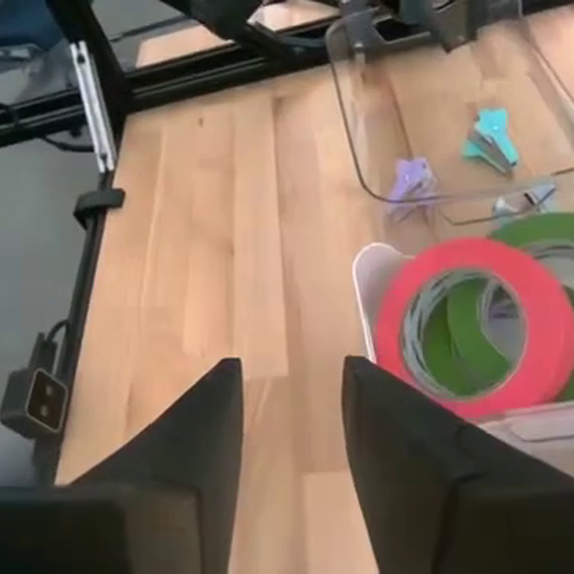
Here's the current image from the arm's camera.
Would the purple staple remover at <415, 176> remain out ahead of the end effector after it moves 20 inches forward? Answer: No
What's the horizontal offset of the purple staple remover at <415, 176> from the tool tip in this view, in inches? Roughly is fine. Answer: Right 5 inches
